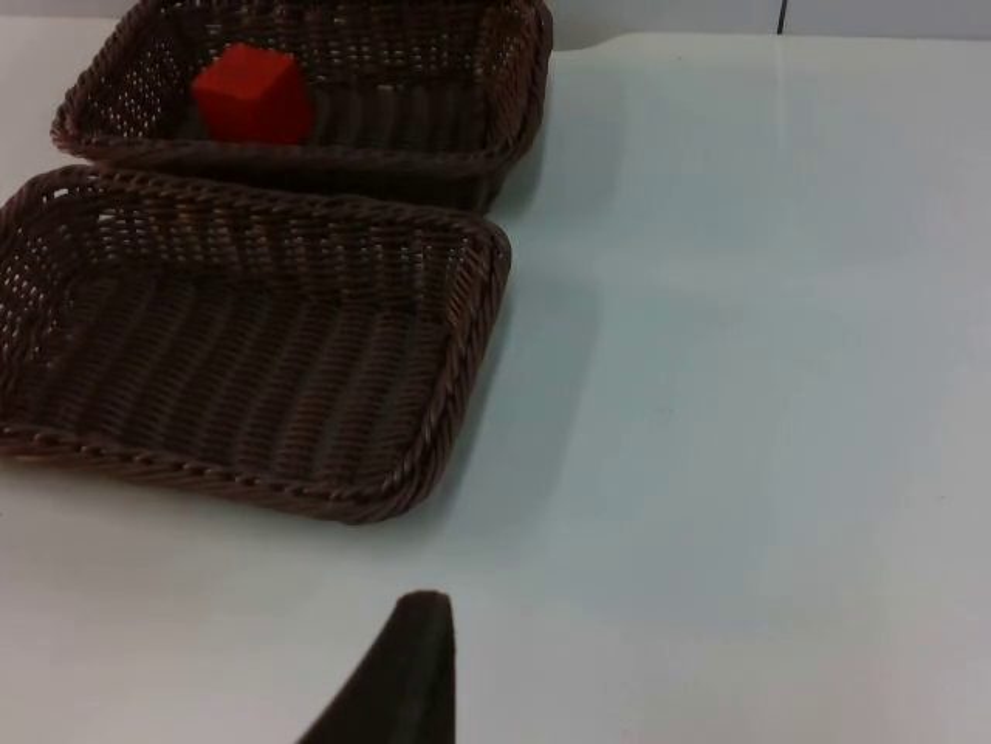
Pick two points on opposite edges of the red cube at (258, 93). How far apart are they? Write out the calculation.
Actual size: about 7.0 cm
Edges: (194, 93), (307, 93)
Size in the image = 307 - 194 = 113 px
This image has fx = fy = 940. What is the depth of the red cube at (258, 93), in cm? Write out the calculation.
Distance = focal length * actual size / size in the image = 940 * 7.0 / 113 = 58.2 cm
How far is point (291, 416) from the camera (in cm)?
48.6
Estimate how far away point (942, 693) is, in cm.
38.6
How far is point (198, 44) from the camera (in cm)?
67.8
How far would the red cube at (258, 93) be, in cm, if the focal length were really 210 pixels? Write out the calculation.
Distance = focal length * actual size / size in the image = 210 * 7.0 / 113 = 13.0 cm
